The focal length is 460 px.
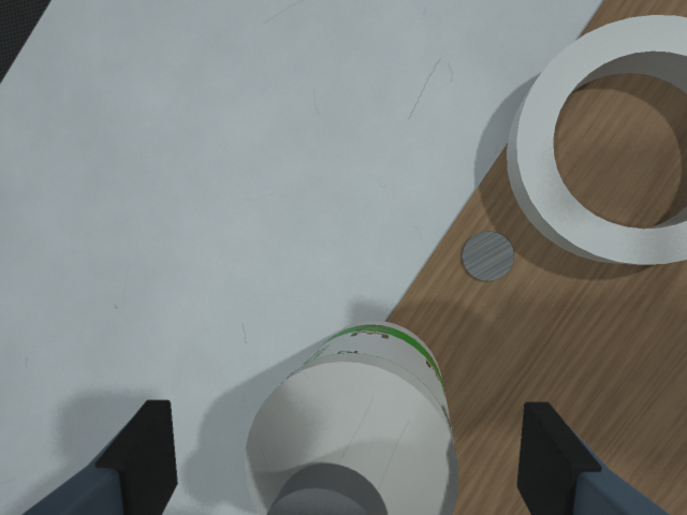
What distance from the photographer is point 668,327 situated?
22.0 centimetres

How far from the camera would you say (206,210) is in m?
0.260

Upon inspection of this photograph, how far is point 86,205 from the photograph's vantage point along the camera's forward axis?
0.891 feet

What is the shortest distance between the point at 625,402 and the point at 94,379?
28.5cm

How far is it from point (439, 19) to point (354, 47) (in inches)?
1.79

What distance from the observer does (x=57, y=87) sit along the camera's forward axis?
0.274m

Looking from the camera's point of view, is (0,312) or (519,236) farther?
(0,312)

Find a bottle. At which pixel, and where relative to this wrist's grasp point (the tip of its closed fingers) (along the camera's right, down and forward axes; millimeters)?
(356, 431), offset (3, -3, 1)

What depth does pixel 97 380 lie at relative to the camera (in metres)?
0.271

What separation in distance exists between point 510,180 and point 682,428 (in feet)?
0.464

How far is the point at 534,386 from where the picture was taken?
23.0 cm

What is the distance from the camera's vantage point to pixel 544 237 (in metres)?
0.229

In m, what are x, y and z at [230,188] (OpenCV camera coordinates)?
(-0.063, -0.039, 0.257)

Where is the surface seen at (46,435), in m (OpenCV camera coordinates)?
(-0.178, 0.106, 0.276)

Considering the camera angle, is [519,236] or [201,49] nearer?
[519,236]

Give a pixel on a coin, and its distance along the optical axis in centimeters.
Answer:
(487, 255), 23.1 centimeters

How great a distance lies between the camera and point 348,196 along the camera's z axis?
247 mm

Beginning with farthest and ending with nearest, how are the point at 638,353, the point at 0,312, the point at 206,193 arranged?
the point at 0,312 → the point at 206,193 → the point at 638,353

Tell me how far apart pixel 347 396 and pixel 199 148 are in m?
0.180
